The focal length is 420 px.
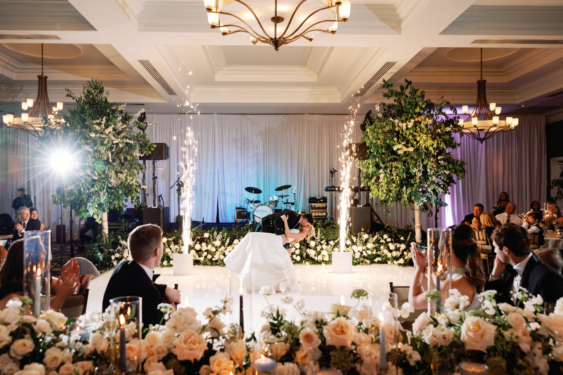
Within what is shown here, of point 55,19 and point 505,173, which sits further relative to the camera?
point 505,173

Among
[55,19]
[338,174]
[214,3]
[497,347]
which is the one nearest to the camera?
[497,347]

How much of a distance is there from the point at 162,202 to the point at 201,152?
187 centimetres

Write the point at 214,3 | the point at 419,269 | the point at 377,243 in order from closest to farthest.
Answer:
the point at 419,269 → the point at 214,3 → the point at 377,243

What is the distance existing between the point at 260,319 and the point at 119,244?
4.49 meters

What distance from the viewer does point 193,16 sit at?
5.68 metres

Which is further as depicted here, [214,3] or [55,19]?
[55,19]

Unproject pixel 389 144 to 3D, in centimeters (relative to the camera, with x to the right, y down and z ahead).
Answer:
(184, -74, 718)

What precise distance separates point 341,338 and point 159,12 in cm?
541

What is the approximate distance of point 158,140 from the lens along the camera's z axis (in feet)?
40.7

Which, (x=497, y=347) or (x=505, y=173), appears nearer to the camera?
(x=497, y=347)

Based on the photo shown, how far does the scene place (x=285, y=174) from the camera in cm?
1255

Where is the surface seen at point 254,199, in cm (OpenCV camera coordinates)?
(-80, 36, 1251)

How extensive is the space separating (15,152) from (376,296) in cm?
1356

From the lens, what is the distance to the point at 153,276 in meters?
2.77

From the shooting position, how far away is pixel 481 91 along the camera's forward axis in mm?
7949

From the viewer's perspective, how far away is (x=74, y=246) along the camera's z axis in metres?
10.8

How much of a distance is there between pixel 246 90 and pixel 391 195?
4.78 metres

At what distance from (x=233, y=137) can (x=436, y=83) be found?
5795 millimetres

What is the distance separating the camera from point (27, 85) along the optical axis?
9750 millimetres

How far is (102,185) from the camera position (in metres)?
6.83

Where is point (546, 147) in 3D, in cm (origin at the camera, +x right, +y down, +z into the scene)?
(796, -119, 1259)

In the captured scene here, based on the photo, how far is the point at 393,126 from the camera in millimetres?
7035
